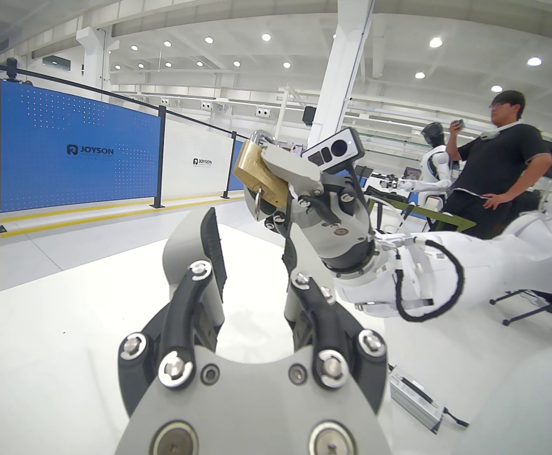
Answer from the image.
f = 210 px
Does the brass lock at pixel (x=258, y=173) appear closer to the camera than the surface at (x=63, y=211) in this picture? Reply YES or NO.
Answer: YES
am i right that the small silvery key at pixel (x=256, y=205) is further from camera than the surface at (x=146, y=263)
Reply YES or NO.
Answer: NO
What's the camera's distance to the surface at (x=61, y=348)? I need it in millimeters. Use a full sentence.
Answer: The surface at (x=61, y=348) lies at roughly 250 millimeters from the camera.
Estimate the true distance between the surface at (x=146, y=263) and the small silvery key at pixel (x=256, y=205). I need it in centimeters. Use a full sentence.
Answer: A string stretched from the surface at (x=146, y=263) to the small silvery key at pixel (x=256, y=205) would measure 41 centimeters.
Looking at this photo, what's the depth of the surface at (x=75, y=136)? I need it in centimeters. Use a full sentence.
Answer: Looking through the camera, the surface at (x=75, y=136) is about 162 centimeters away.
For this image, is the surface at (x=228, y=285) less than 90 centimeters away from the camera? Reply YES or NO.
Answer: YES
